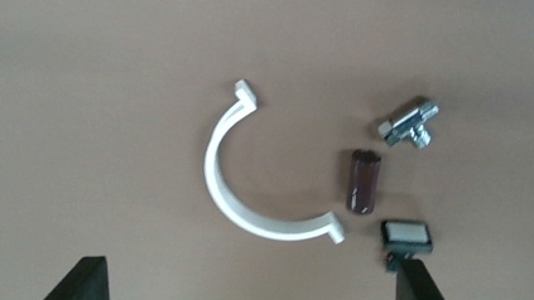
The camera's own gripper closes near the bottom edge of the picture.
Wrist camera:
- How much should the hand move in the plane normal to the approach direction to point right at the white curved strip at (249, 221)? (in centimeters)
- 2.6 centimeters to the left; 9.5 centimeters down
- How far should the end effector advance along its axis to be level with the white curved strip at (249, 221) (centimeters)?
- about 34.4 centimeters
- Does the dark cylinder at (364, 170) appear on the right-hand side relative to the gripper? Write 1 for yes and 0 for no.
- 1
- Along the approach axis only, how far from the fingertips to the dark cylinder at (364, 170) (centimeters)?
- about 31.4 centimeters
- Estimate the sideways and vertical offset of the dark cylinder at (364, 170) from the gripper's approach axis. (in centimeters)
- 8.9 centimeters to the right; 3.4 centimeters down
